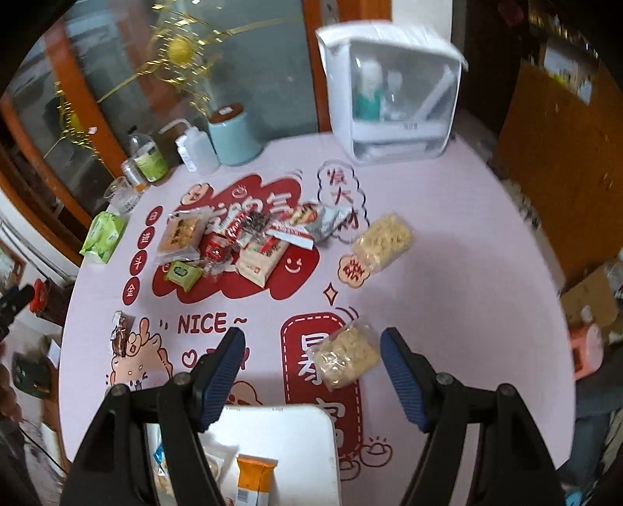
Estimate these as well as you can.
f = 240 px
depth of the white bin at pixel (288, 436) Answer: It's 24.8 cm away.
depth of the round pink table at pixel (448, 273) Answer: It's 33.5 cm away.
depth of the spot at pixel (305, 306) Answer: It's 33.7 cm away.
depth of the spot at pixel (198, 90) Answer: It's 42.5 cm away.
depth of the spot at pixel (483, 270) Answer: It's 32.7 cm away.
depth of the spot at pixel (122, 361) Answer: It's 31.3 cm away.
